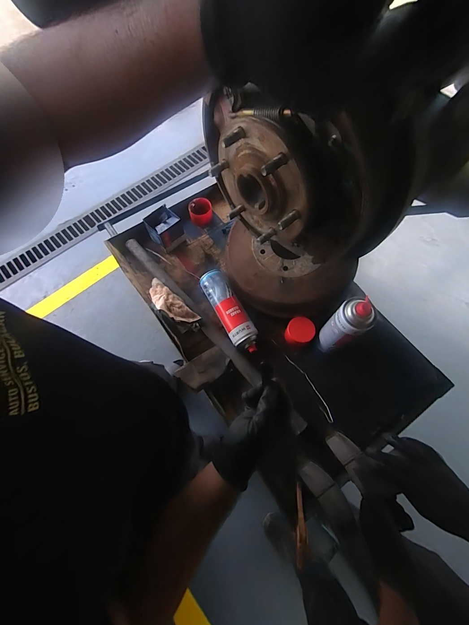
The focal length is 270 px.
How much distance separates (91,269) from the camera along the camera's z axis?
1.719 metres

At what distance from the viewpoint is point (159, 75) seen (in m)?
0.195

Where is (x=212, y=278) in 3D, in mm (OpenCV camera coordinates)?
(-54, -84, 673)

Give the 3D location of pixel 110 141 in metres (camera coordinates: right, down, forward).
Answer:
(-0.118, -0.162, 0.260)

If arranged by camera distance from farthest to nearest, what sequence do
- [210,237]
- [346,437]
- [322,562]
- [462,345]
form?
[462,345], [322,562], [210,237], [346,437]

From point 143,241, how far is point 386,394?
74.0 centimetres

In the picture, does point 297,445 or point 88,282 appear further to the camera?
point 88,282

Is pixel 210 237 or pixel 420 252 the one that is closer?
pixel 210 237

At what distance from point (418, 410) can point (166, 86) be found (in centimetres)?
70.3

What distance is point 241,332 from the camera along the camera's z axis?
0.622 m

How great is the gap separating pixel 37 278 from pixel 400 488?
1.984 meters

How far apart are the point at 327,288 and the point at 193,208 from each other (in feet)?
1.486

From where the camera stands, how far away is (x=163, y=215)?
72.7 centimetres

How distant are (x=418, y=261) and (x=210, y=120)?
1871mm

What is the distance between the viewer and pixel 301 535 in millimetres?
465

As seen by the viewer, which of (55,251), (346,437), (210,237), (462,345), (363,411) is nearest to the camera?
(346,437)

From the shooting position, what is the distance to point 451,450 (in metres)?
1.029

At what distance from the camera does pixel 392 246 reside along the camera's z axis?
1818 millimetres

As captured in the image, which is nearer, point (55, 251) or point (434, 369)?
point (434, 369)

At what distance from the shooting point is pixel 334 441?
0.571 meters

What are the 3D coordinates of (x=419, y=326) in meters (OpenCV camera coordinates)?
(1.094, 0.081, 1.617)

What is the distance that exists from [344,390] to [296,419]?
176mm

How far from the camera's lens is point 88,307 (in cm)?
163.4
